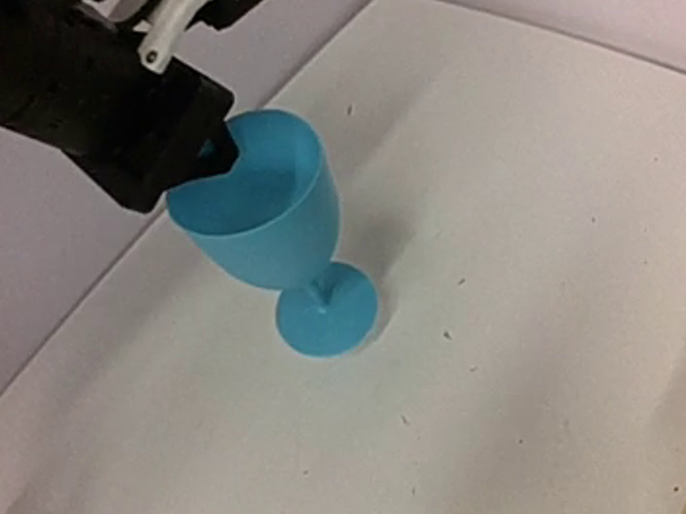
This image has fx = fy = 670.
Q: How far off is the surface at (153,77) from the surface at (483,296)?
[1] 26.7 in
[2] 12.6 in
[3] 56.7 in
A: [2]
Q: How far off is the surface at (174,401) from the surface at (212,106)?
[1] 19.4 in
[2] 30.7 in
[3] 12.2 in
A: [3]
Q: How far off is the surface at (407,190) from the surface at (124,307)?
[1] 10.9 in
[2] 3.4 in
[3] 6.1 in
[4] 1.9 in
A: [1]
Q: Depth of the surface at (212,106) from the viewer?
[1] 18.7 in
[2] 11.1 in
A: [2]
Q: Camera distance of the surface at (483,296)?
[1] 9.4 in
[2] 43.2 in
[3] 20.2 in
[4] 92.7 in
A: [3]
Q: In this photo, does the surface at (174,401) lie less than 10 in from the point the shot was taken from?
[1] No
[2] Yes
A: [1]
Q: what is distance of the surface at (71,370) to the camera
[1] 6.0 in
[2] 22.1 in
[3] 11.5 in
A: [2]
